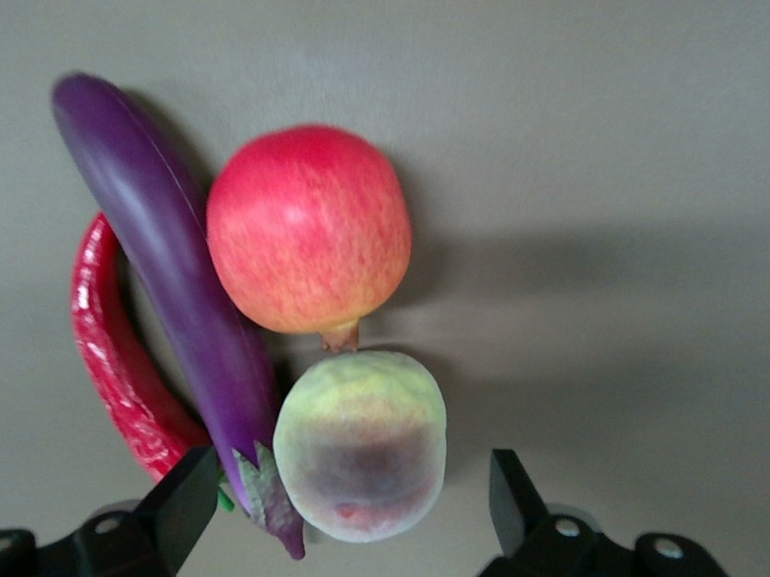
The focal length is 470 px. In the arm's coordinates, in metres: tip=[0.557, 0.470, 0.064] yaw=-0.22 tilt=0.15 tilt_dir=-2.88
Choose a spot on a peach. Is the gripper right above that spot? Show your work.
Peach: pixel (360, 445)
Where the gripper would land: (360, 452)
Offset right in the image ~ 0.000 m
Offset up in the image ~ 0.002 m
Image right, in the arm's axes = (cos(yaw), sin(yaw)) = (cos(-0.22), sin(-0.22)) = (0.976, -0.218)
Image up, in the arm's axes = (-sin(yaw), cos(yaw)) = (0.218, 0.976)
Move = offset right * image right + offset up * image up = 0.000 * (0.976, -0.218) + 0.002 * (0.218, 0.976) = (0.000, 0.002) m
New position = tip + move = (0.557, 0.470) + (0.000, 0.002) = (0.557, 0.472) m
Distance to move = sqrt(0.000**2 + 0.002**2) = 0.002 m
Lined up (within 0.02 m)? 0.002 < 0.02, so yes
